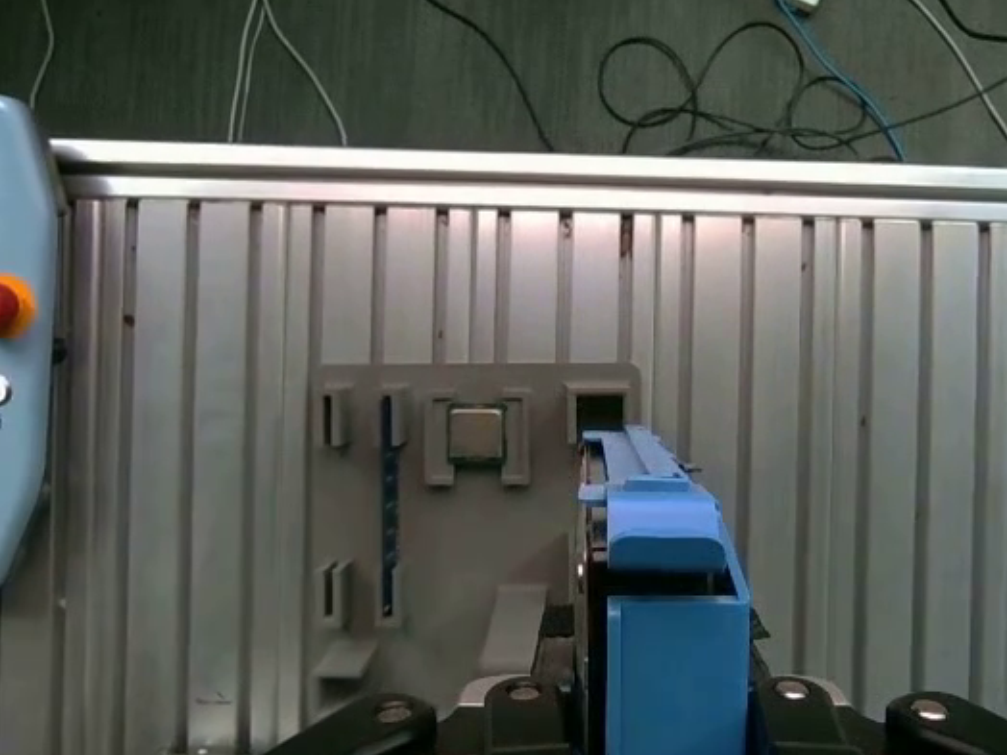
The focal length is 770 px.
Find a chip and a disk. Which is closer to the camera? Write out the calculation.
Chip: at (477, 435), depth ≈ 47.4 cm
Disk: at (667, 646), depth ≈ 11.3 cm
Compare the depths: 11.3 < 47.4
Closer to the camera: disk
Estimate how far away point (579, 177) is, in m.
0.499
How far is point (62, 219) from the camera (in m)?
0.488
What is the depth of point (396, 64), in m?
1.332
